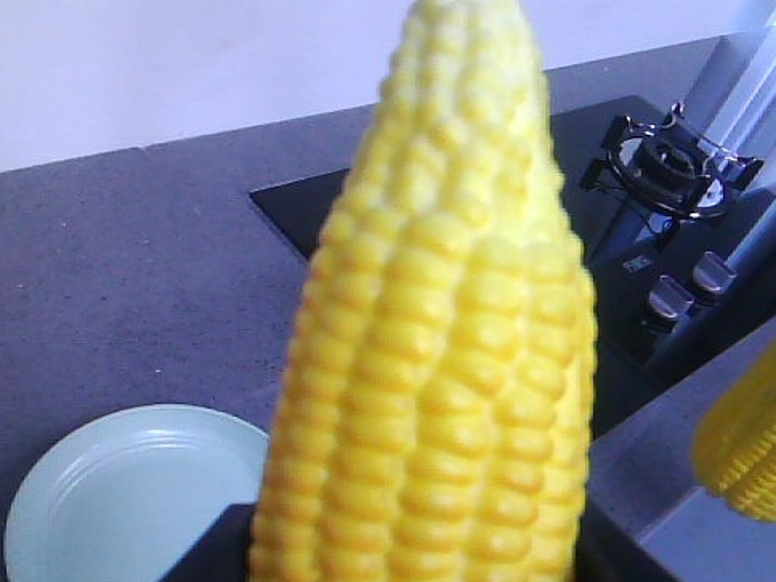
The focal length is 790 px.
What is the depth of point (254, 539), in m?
0.10
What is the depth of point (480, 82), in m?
0.09
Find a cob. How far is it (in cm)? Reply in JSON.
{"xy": [422, 497], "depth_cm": 8.7}
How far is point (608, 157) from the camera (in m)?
1.05
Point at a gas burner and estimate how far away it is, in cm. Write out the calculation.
Location: (682, 175)
Edge pixels: (607, 131), (735, 201)
Span in the image = √((735 − 607)² + (201 − 131)²) = 146 px
Real span ≈ 19.7 cm
Depth = focal length × real span ÷ span in the image = 790 × 19.7 ÷ 146 = 106.6 cm
